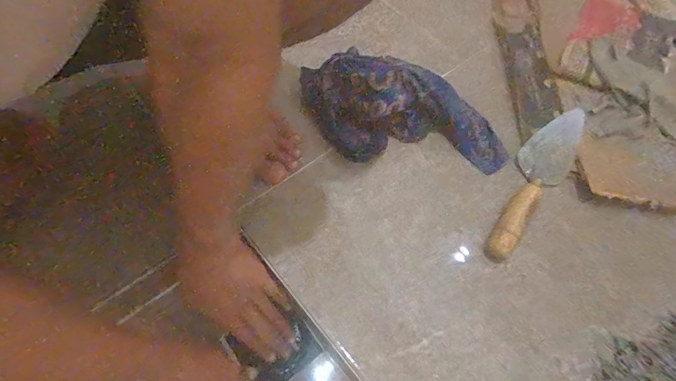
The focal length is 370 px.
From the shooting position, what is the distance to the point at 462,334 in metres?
0.449

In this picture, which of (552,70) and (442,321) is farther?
(552,70)

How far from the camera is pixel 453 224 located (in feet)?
1.714

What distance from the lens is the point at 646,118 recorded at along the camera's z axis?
0.589 m

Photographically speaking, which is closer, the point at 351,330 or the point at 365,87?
the point at 351,330

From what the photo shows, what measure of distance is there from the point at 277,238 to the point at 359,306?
0.447 feet

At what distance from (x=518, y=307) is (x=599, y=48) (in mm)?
491

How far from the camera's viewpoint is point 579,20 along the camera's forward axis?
2.287ft

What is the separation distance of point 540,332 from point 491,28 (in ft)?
1.819

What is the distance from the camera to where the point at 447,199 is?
1.767 ft

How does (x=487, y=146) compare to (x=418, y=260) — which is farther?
(x=487, y=146)

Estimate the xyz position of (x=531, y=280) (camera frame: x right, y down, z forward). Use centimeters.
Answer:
(25.8, 12.0, 49.6)

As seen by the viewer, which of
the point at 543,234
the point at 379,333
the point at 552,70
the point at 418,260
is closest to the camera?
the point at 379,333

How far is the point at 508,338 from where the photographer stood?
1.491ft

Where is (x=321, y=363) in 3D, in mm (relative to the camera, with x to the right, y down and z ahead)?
(-23, 234, 503)

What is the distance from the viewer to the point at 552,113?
2.051 feet

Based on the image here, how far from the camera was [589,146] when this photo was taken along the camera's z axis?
0.575 metres

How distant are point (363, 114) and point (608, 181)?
377mm

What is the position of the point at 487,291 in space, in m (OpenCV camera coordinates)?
(0.192, 0.130, 0.479)

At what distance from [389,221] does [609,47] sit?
52.4 cm

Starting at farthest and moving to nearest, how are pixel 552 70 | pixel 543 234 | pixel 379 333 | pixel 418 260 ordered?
pixel 552 70
pixel 543 234
pixel 418 260
pixel 379 333

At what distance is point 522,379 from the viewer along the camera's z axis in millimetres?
431

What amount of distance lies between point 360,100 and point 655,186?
46.0 cm
